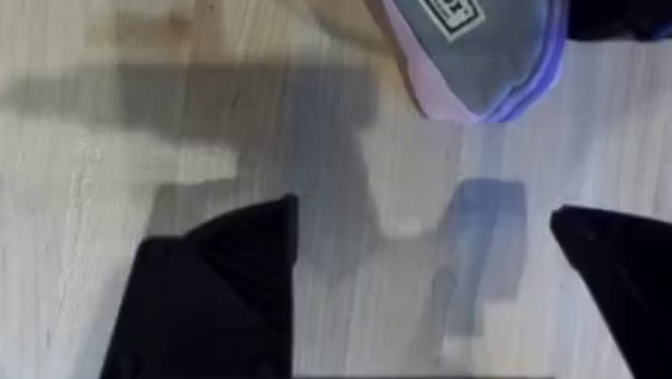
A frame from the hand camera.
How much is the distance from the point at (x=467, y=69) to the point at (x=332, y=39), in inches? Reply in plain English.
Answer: That's roughly 2.7 in.
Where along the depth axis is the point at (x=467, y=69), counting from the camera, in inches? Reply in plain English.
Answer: 9.5 in.
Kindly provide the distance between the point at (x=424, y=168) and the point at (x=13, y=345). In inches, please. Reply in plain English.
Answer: About 8.3 in.
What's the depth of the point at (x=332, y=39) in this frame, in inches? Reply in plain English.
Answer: The depth is 10.7 in.
